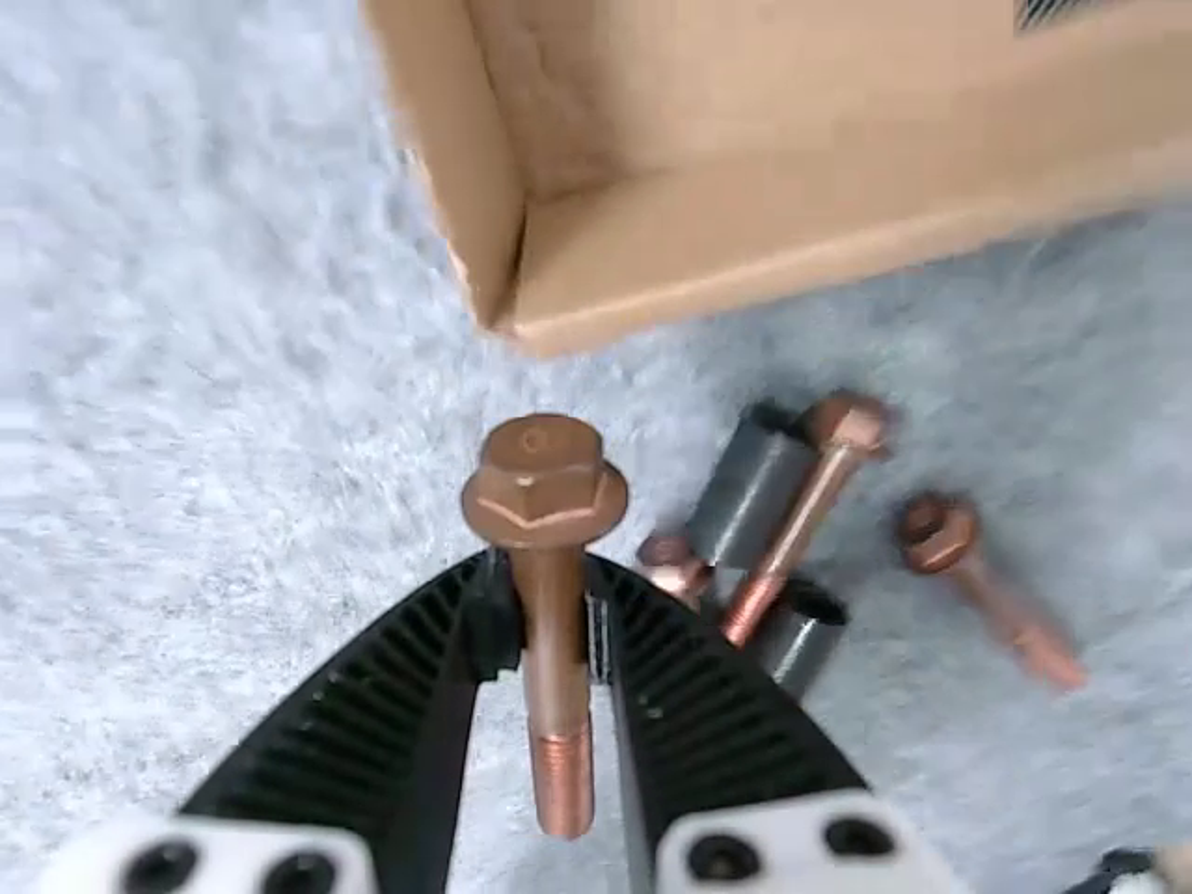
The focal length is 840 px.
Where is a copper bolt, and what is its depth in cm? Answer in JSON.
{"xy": [667, 563], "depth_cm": 20.7}
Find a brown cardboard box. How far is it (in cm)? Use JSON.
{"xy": [643, 162], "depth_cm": 16.9}
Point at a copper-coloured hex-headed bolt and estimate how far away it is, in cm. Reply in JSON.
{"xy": [937, 526], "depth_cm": 20.0}
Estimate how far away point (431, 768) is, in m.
0.09
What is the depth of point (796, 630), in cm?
21.0
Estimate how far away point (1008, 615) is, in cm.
21.4
